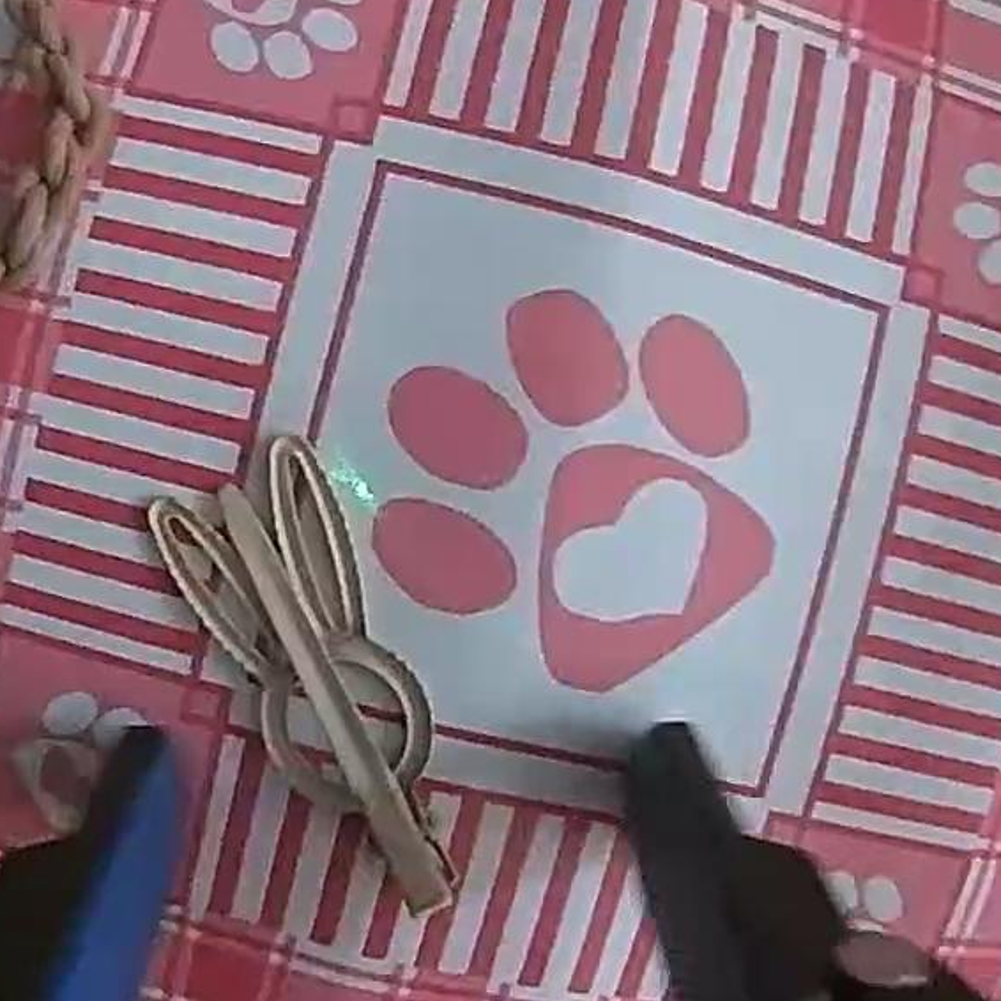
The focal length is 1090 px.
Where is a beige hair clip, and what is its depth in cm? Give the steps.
Position in the image: (276, 589)
Edges: (227, 484), (447, 900)
Size in pixels = √((447 − 227)² + (900 − 484)²) = 471 px
True size ≈ 5.6 cm
Depth = focal length × true size / size in pixels = 1090 × 5.6 / 471 = 13.0 cm
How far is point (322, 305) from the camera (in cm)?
12.4
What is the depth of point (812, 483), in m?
0.125
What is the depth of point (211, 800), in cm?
12.7
